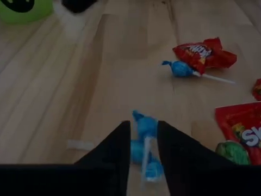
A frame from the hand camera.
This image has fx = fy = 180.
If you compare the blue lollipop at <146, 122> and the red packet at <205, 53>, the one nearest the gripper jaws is the blue lollipop.
